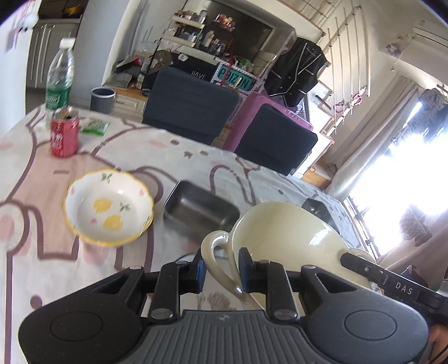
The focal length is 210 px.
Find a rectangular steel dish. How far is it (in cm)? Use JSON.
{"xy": [200, 211], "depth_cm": 43.2}
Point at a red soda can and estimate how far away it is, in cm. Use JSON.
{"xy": [64, 131], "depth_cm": 30.1}
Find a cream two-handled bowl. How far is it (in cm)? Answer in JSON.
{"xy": [285, 232], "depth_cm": 19.5}
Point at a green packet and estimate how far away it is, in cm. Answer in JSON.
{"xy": [95, 127], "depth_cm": 43.7}
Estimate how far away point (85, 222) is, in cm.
28.5
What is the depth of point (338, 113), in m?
2.032
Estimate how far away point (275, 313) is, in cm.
6.1
